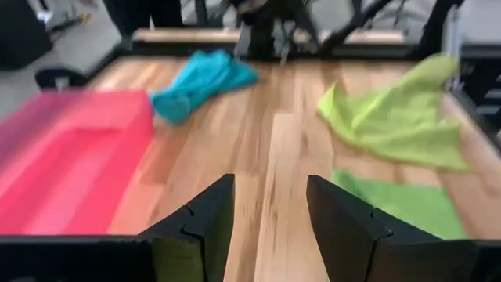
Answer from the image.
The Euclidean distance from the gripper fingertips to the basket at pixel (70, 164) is 15.3 inches.
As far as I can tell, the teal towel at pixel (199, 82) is 18.9 inches from the camera.
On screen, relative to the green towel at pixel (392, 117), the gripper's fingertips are lower.
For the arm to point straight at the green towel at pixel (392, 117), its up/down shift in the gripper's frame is 1.9 inches down.
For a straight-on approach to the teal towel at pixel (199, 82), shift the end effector 4.5 inches left and 0.0 inches up.
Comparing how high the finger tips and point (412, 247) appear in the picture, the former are higher.
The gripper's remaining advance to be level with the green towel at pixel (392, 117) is 12.3 inches.
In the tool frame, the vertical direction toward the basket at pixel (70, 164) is down.
